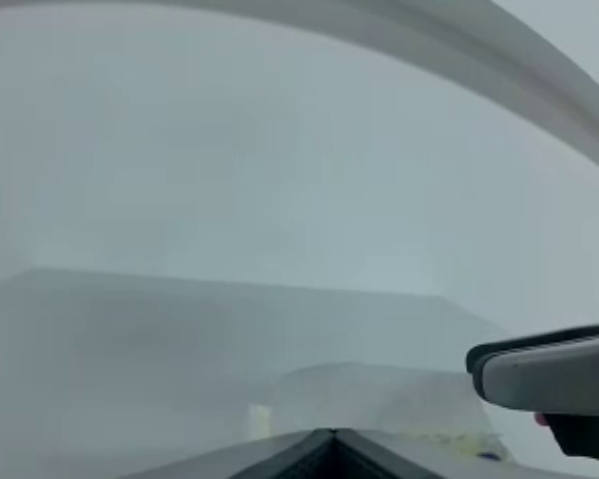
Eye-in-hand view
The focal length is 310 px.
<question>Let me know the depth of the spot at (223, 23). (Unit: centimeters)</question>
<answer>63.3 centimeters.</answer>
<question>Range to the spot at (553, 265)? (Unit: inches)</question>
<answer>It's roughly 38.1 inches from the lens.</answer>
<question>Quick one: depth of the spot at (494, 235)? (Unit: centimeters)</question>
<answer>It's 87.0 centimeters away.</answer>
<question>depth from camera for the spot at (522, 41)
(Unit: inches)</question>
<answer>Its depth is about 27.2 inches.</answer>
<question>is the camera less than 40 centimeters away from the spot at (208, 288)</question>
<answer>no</answer>
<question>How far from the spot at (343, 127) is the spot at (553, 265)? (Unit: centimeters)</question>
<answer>Around 98.0 centimeters, point to point.</answer>
